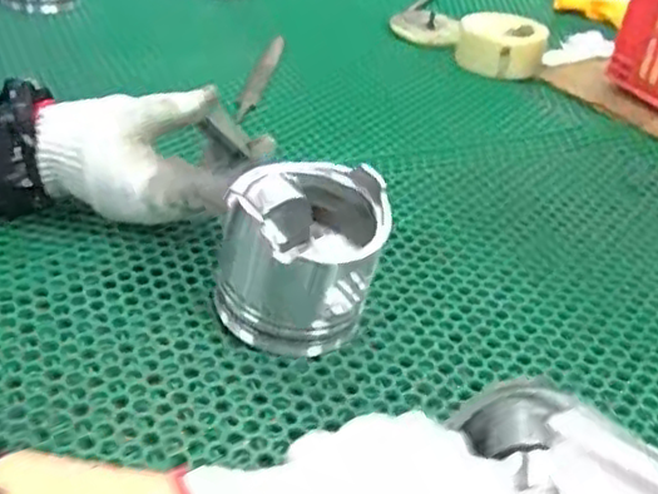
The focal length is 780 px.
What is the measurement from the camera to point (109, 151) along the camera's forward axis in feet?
1.560

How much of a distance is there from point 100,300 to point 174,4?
0.590 m

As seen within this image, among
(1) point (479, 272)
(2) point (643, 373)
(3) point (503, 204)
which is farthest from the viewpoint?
(3) point (503, 204)

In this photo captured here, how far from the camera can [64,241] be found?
0.508 metres

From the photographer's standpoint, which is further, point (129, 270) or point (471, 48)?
point (471, 48)

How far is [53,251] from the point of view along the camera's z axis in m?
0.498

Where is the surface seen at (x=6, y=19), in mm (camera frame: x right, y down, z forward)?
(-360, -254, 856)

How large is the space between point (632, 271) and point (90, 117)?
0.391 meters

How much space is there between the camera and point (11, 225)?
515 millimetres

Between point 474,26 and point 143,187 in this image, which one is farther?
point 474,26

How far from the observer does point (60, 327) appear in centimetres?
45.0

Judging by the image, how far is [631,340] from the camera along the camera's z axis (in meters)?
0.503

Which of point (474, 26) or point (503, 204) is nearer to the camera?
point (503, 204)

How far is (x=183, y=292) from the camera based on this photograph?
488mm

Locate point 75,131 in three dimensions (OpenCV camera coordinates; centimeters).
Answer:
(-15.7, -7.2, 47.7)

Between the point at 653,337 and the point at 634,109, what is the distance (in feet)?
1.221

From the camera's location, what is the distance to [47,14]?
0.867 meters

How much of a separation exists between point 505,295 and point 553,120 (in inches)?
11.80

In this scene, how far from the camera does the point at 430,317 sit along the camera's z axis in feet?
1.639

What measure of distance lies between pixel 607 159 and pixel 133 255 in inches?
17.00

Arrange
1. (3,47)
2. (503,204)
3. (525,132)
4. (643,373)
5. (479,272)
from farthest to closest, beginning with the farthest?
(3,47) → (525,132) → (503,204) → (479,272) → (643,373)

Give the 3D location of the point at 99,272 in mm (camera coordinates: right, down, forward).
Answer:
(-146, 16, 490)

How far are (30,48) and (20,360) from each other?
0.557 metres
